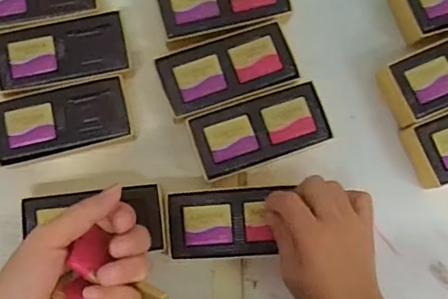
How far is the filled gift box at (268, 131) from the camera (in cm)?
45.7
